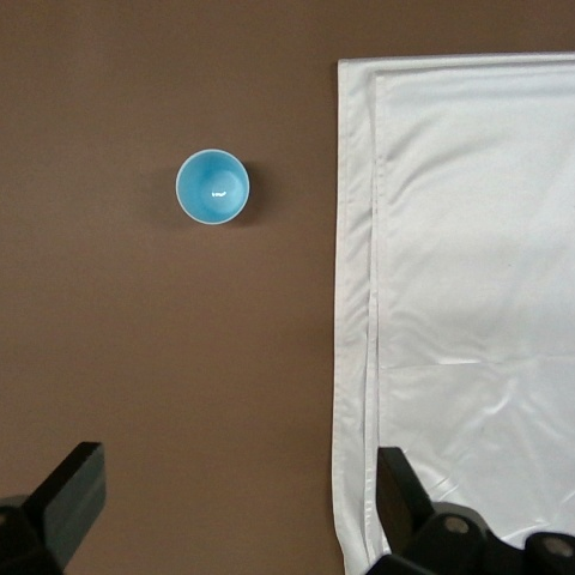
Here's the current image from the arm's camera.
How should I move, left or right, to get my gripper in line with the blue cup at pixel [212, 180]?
left
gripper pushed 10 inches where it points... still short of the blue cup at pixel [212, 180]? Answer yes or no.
yes
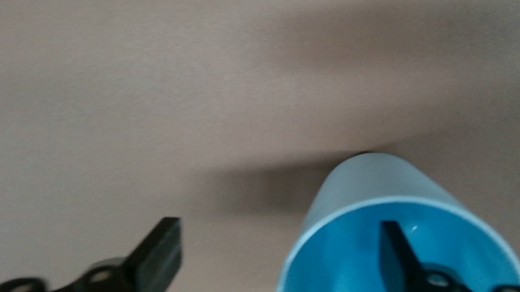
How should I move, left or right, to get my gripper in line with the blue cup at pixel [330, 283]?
right
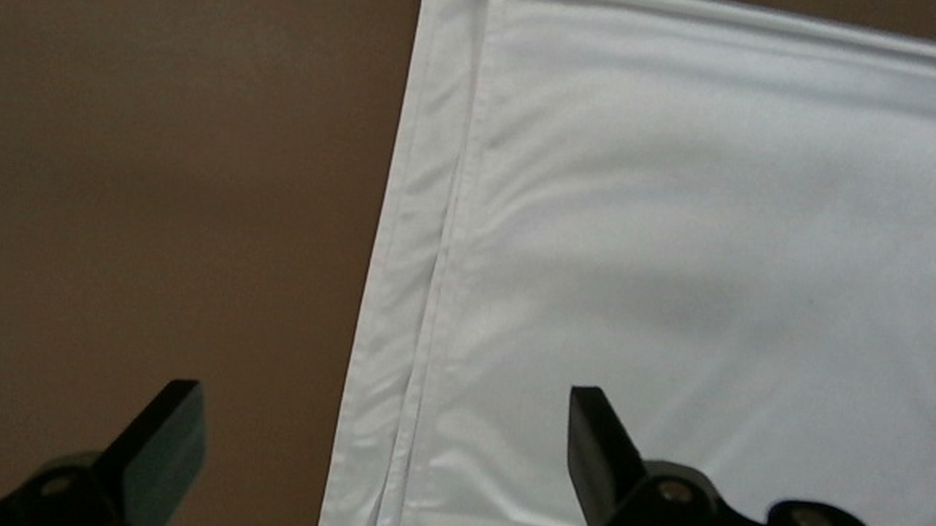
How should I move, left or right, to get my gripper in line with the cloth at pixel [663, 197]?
right
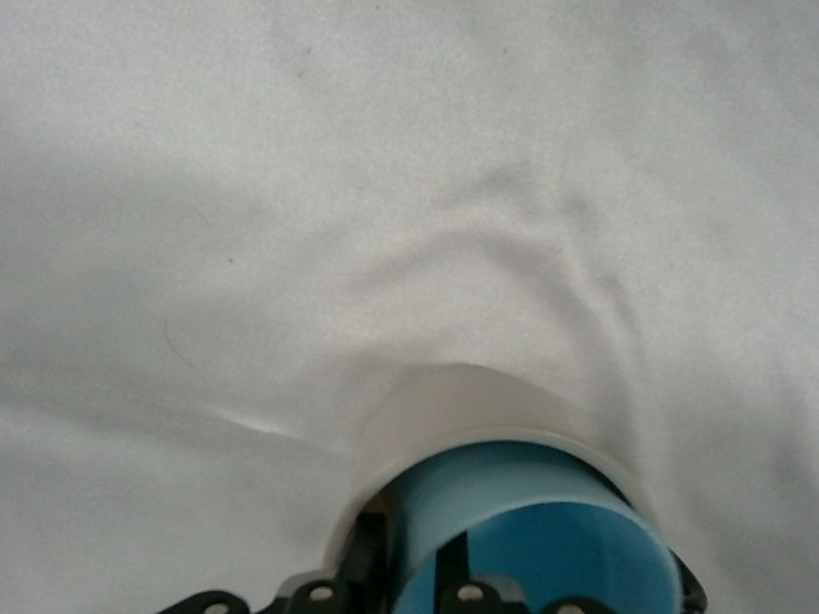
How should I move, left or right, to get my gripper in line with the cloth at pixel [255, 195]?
left
